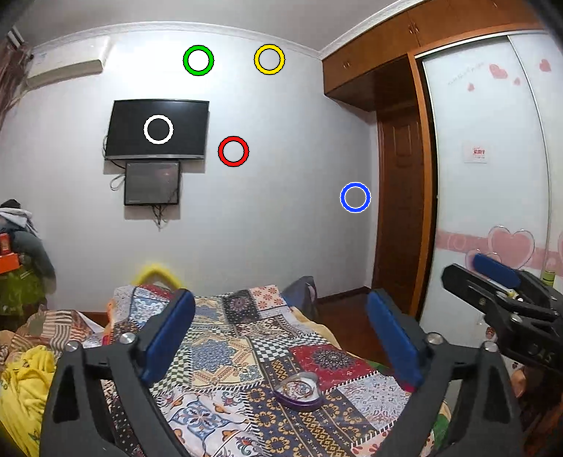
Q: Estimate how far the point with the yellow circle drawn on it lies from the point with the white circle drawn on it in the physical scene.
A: It comes to 1.15m.
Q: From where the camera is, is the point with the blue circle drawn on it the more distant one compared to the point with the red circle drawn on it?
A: yes
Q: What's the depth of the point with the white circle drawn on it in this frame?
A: Somewhere near 1.24m.
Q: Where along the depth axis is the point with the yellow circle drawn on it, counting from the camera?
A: The depth is 1.58m.
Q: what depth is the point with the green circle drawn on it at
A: Maybe 1.33m.
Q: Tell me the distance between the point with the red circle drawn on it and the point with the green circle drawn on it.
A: About 0.85m, straight-line.
